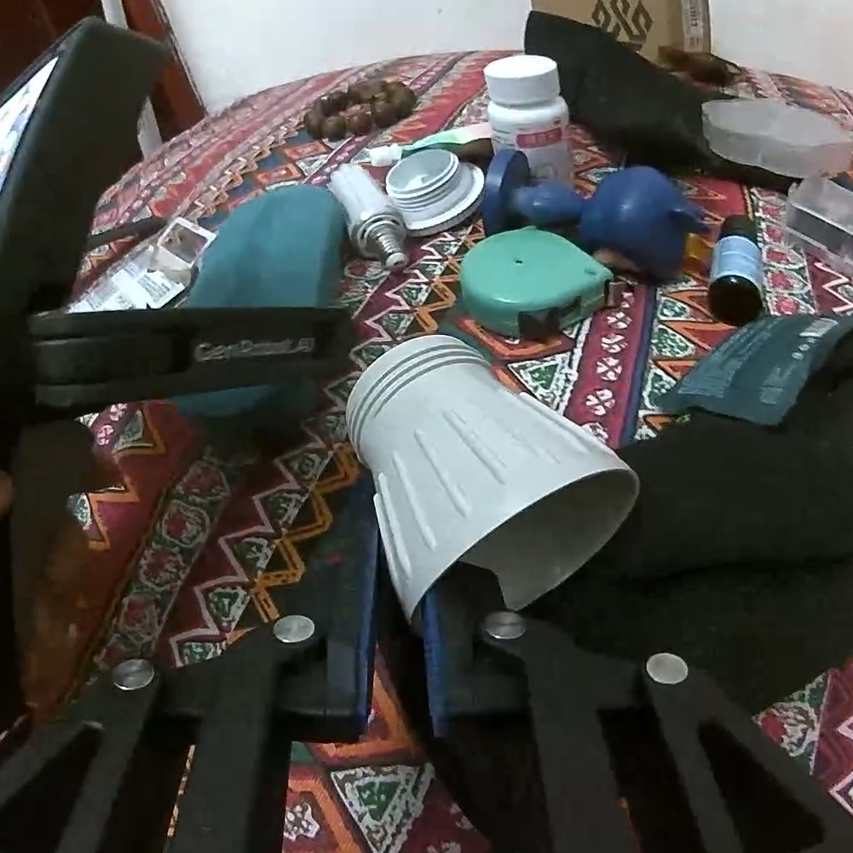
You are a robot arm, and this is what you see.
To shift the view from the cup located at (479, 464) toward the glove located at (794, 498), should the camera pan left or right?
right
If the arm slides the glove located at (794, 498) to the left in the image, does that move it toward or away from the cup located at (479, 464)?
toward
